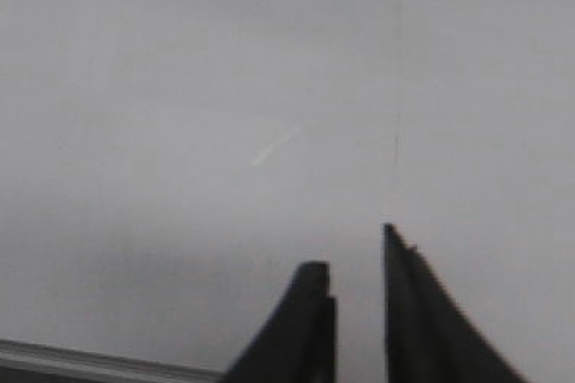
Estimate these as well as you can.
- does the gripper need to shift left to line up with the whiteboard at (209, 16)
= Yes
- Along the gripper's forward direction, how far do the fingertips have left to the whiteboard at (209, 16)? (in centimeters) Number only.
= 19.4
